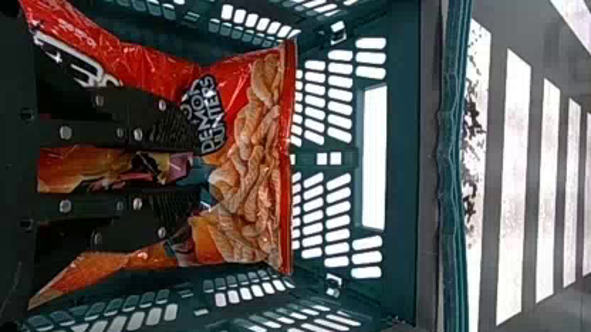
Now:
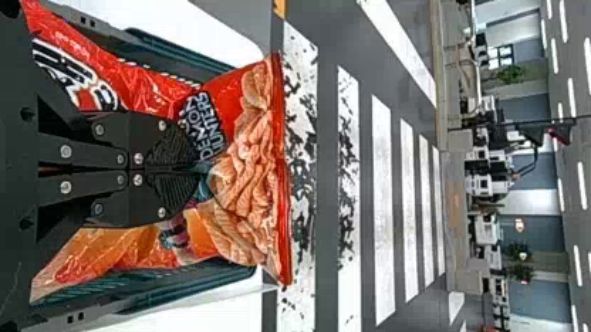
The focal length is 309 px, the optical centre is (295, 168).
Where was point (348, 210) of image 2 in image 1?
[470, 190]
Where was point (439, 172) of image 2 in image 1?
out of view
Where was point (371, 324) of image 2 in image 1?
[490, 323]
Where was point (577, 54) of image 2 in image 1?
out of view
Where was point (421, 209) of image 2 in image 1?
[564, 191]
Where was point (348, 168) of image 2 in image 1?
[472, 140]
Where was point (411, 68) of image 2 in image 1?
[565, 10]
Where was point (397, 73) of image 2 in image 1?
[543, 17]
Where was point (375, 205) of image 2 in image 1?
[504, 185]
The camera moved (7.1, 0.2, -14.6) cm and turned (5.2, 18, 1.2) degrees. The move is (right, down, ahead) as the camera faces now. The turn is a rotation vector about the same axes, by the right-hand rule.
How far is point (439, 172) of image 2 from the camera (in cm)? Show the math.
Same point in image 1: out of view, so can't triangulate
Depth by eye ≈ 573.0 cm
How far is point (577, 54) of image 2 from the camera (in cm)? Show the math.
Same point in image 1: out of view, so can't triangulate
Depth by eye ≈ 747.4 cm
